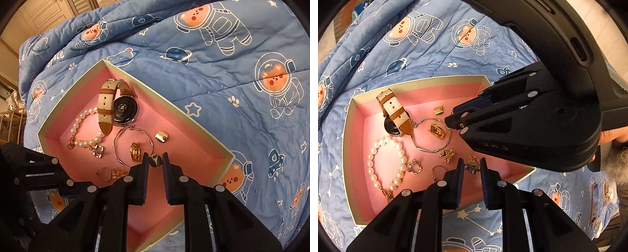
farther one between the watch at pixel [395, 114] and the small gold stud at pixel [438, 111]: the small gold stud
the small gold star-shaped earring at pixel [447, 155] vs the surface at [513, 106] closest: the surface at [513, 106]
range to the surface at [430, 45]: 7in
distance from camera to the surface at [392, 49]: 6in
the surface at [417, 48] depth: 7in
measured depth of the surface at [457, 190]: 3in
